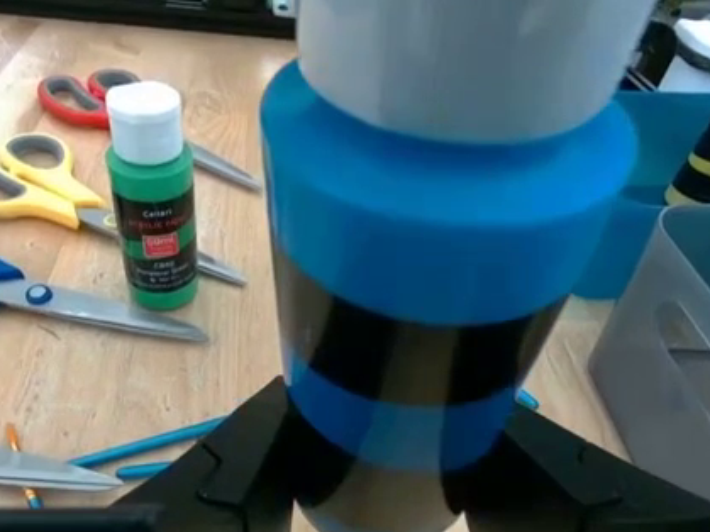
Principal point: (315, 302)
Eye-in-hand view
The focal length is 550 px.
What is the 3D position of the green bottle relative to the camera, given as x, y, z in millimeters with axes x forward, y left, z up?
207, 63, 54
